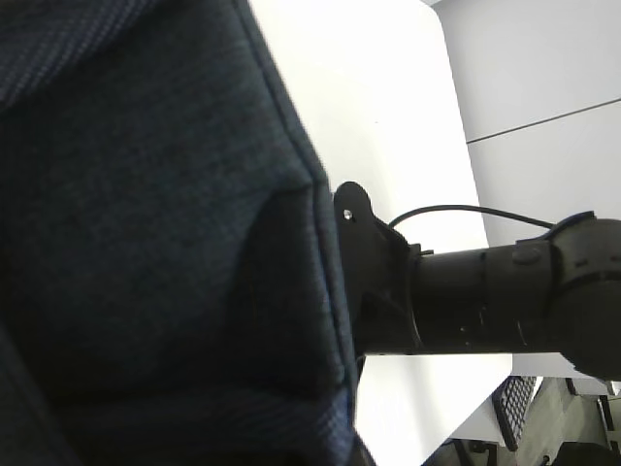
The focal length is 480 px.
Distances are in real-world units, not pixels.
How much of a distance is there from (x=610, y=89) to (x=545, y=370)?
432mm

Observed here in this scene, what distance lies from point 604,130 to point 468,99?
20.3cm

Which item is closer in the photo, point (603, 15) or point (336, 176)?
point (336, 176)

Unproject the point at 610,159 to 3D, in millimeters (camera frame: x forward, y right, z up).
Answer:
(687, 429, 82)

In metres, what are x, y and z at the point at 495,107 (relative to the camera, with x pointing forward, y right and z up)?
(0.771, 0.297, 0.176)

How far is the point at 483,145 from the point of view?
78.9 centimetres

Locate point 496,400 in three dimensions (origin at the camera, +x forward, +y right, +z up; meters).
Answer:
(0.941, 0.364, -0.357)

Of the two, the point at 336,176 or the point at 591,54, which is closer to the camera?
the point at 336,176

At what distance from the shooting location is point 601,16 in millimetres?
669

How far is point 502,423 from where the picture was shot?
0.952 m

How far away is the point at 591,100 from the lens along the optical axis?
0.691m

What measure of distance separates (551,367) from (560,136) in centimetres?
35.8

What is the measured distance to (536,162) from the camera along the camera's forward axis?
0.746m

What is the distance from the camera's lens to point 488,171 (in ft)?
2.585

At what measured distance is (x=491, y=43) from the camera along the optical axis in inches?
29.86

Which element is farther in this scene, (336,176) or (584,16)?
(584,16)

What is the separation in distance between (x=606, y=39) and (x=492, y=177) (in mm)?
244

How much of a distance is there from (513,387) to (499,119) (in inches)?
22.74

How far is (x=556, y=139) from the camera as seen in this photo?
0.725 meters

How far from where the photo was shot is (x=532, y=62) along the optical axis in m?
0.730

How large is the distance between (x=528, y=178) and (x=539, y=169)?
0.79 inches
